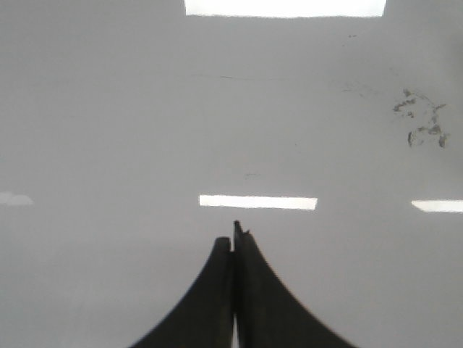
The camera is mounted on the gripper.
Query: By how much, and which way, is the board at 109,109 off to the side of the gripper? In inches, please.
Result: left by 4.9 in
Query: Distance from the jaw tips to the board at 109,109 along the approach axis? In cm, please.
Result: 25.4 cm
